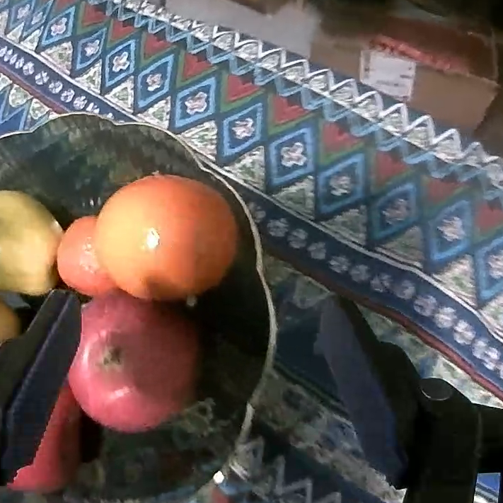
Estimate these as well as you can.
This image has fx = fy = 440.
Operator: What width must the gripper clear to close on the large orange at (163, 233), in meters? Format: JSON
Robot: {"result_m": 0.064}
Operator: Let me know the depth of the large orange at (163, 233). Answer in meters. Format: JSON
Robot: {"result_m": 0.183}
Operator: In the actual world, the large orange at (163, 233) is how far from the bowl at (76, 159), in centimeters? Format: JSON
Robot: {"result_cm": 11.9}
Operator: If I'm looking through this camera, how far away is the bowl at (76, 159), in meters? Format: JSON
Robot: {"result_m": 0.276}
